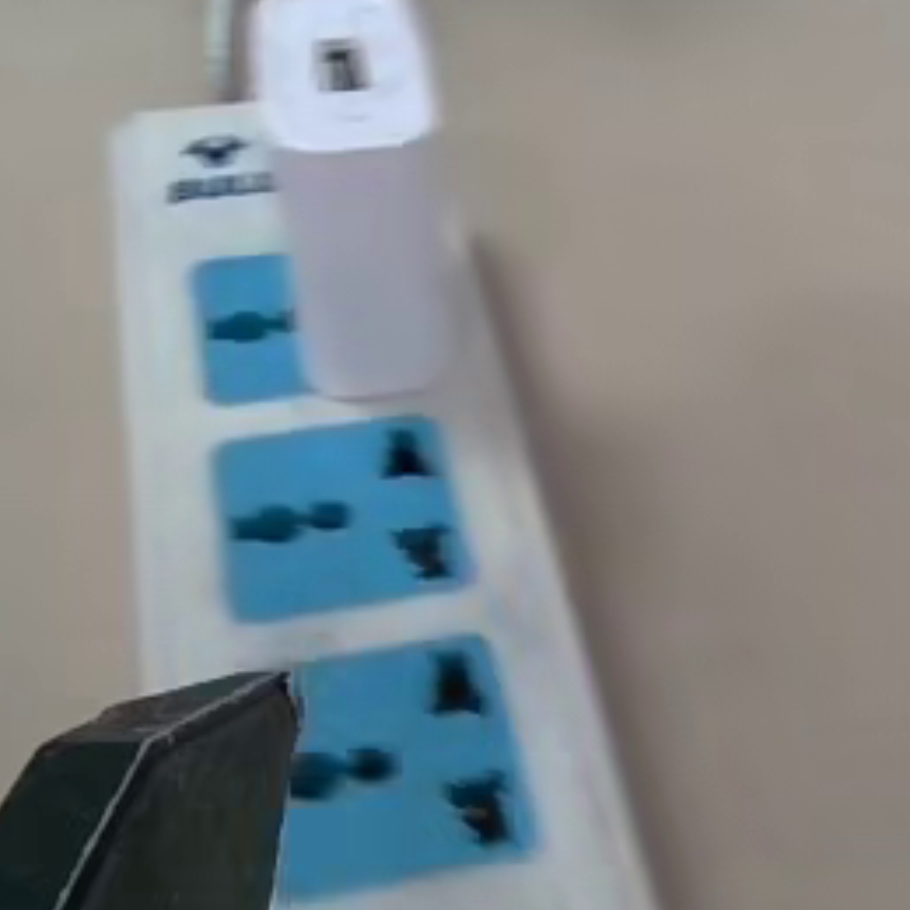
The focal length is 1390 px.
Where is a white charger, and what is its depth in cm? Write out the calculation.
Location: (344, 183)
Endpoints: (283, 201), (439, 179)
Apparent size = √((439 - 283)² + (201 - 179)²) = 158 px
Physical size ≈ 2.2 cm
Depth = focal length × physical size / apparent size = 1390 × 2.2 / 158 = 19.4 cm
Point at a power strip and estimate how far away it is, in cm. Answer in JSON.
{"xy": [383, 659], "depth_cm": 18.8}
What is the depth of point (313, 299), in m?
0.202
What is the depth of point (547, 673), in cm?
18.9
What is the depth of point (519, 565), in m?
0.200
